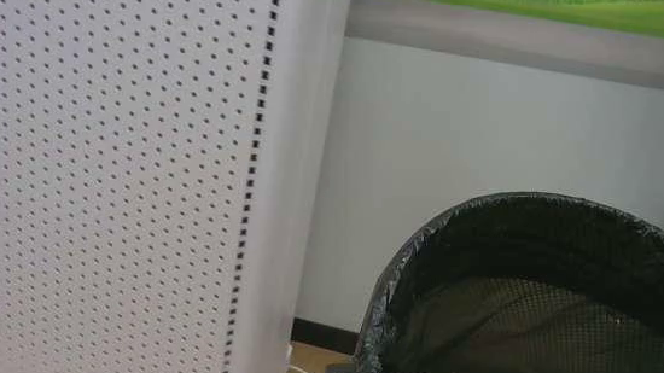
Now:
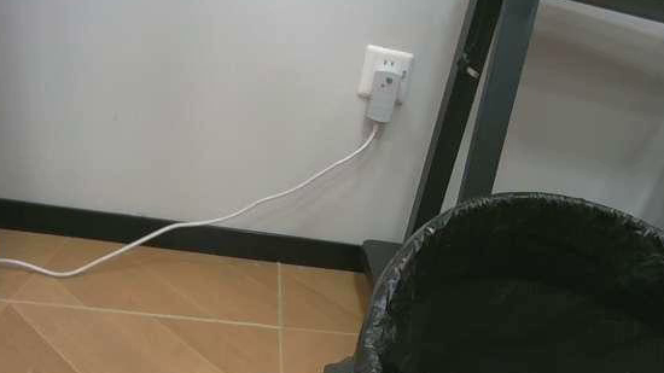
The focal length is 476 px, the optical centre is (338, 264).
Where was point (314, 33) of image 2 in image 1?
hidden
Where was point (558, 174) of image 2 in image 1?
out of view
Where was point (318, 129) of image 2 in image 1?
hidden
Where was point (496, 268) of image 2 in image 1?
moved
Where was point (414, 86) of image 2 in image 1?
hidden
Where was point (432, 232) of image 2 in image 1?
on the gripper
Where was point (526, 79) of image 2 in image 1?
out of view
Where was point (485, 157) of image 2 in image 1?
out of view
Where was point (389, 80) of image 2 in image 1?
hidden
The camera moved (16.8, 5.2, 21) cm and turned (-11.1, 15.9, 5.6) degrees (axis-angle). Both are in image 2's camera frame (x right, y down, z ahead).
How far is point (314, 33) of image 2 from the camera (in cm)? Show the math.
In image 1: hidden, so can't triangulate
Depth by eye ≈ 79.6 cm
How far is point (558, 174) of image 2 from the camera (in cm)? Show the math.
In image 1: out of view, so can't triangulate
Depth by eye ≈ 96.8 cm
